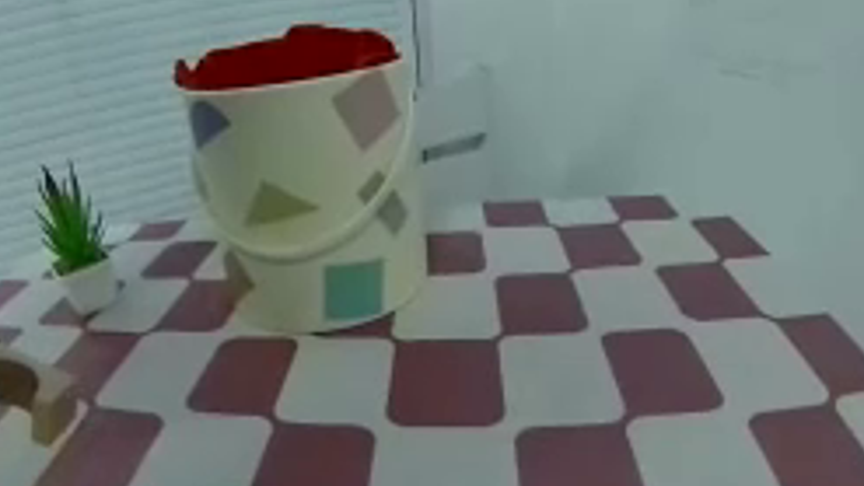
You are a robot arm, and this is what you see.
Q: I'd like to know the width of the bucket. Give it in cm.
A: 16.2 cm.
